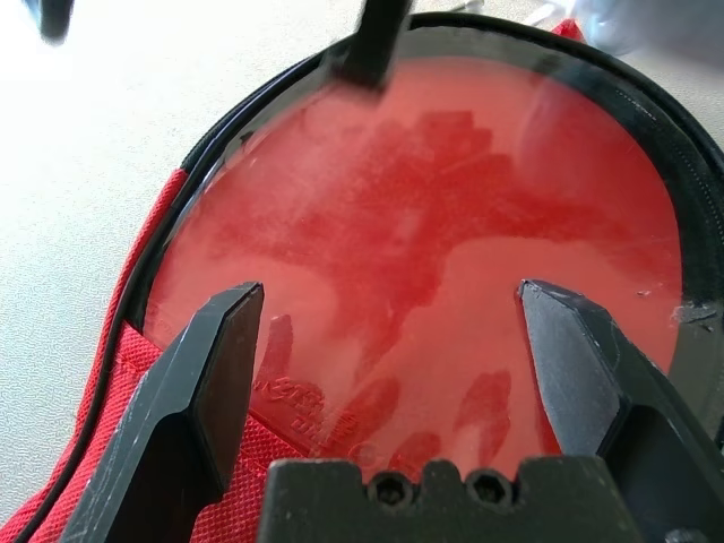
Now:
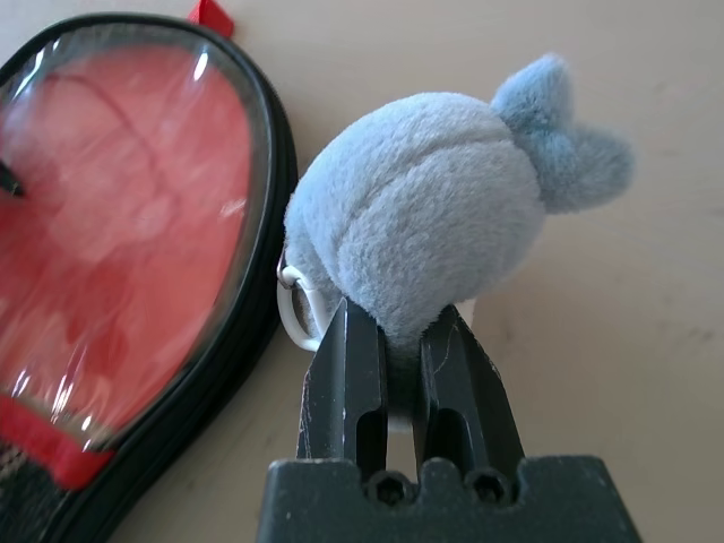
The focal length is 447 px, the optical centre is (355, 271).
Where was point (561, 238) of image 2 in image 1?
out of view
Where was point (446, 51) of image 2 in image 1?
out of view
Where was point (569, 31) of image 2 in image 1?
out of view
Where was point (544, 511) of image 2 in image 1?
on the gripper
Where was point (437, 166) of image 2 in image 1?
out of view
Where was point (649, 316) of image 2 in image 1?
out of view
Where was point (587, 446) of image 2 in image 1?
out of view
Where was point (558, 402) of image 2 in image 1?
out of view
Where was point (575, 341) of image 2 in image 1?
out of view
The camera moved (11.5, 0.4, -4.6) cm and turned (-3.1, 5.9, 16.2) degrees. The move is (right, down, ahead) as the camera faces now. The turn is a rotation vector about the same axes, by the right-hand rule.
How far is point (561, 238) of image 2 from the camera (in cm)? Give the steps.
In image 1: out of view, so can't triangulate
Depth by eye ≈ 15.4 cm
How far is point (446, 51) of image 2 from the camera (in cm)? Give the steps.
In image 1: out of view, so can't triangulate
Depth by eye ≈ 18.4 cm
